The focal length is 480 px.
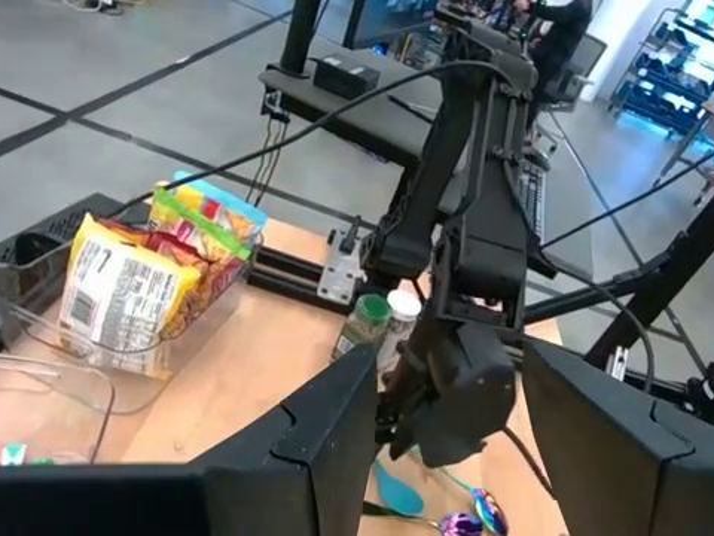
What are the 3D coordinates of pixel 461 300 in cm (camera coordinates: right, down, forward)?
(8.6, 2.6, 38.9)

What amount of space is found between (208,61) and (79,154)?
1716 millimetres

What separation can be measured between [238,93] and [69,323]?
10.648 feet

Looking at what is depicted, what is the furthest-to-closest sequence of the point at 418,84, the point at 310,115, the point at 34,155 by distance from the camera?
the point at 34,155 → the point at 418,84 → the point at 310,115

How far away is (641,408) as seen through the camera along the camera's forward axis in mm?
67

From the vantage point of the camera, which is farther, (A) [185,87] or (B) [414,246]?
(A) [185,87]

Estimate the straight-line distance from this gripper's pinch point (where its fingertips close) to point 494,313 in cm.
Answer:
29.8

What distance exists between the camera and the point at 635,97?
5.04m

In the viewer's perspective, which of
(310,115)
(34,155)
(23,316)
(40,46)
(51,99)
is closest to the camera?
(23,316)

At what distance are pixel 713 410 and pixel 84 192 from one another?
2287 millimetres

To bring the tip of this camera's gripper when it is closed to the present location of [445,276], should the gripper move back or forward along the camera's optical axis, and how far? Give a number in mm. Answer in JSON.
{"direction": "forward", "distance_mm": 279}

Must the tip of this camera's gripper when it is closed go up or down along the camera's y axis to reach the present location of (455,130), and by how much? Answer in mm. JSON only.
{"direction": "up", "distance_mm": 178}

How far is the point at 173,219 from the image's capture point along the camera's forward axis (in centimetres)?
55.2

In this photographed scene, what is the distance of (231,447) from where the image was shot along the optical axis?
6.4cm

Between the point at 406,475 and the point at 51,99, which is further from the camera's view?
the point at 51,99

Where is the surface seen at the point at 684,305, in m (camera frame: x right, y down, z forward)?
(2.185, 0.253, 3.000)

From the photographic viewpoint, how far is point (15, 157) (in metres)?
2.17

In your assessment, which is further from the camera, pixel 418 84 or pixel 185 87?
pixel 185 87

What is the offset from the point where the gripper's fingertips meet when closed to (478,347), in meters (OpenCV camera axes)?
(0.071, 0.040, 0.250)

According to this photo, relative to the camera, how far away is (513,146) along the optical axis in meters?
0.42

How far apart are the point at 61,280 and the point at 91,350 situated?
0.12m

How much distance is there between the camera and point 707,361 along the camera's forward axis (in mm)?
2545

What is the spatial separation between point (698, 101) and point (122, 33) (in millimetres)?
5396

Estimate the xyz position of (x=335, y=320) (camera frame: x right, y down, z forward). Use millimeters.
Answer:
(-29, 76, 697)

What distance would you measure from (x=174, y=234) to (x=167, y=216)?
0.02 metres

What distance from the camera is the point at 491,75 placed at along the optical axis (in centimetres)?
43.4

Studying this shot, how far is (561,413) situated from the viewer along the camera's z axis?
8.2cm
